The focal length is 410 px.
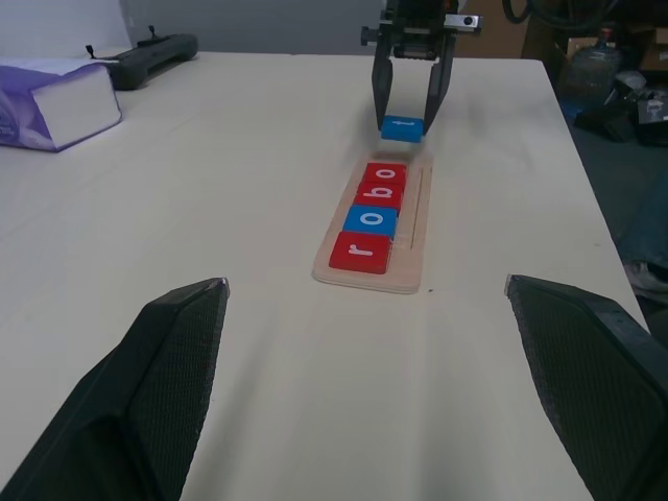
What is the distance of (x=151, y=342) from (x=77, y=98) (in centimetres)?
45.4

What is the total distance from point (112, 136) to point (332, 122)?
237 millimetres

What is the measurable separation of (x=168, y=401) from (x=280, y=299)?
0.520 feet

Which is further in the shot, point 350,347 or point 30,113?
point 30,113

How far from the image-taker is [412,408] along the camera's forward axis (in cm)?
17.1

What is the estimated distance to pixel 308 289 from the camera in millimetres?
232

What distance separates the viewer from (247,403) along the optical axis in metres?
0.17

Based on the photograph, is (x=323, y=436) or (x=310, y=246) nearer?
(x=323, y=436)

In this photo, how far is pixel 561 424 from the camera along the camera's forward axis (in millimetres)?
80

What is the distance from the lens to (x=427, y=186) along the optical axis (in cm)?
32.2

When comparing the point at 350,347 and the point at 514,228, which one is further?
the point at 514,228

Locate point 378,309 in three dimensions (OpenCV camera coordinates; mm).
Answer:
(23, 30, 218)

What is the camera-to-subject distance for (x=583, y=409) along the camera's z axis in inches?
2.87

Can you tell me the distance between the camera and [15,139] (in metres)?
0.41

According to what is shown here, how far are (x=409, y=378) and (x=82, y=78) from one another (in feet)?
1.44

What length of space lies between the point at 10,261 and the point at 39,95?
0.21 metres

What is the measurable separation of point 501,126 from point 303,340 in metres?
0.34

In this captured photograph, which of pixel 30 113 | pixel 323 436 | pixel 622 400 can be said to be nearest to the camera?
pixel 622 400

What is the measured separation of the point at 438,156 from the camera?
1.209 ft

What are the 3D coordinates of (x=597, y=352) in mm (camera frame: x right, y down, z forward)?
(45, 17, 70)

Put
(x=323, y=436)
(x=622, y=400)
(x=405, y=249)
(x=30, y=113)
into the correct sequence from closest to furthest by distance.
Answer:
(x=622, y=400)
(x=323, y=436)
(x=405, y=249)
(x=30, y=113)

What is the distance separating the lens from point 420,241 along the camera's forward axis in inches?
10.38

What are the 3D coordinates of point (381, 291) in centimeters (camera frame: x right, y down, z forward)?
(2.6, 2.1, 23.0)
